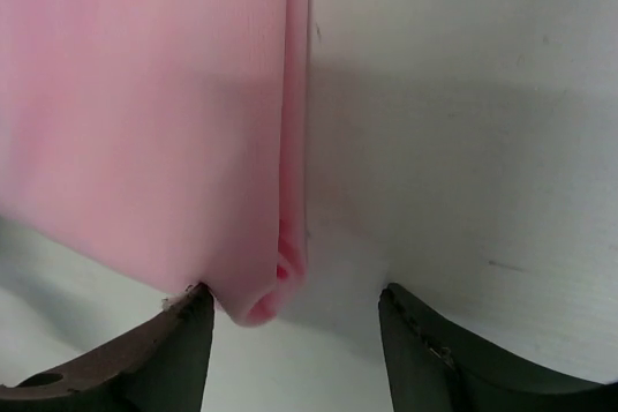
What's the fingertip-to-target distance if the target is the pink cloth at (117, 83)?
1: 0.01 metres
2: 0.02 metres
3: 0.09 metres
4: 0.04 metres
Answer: 3: 0.09 metres
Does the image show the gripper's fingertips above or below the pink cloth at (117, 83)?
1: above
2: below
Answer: 2: below
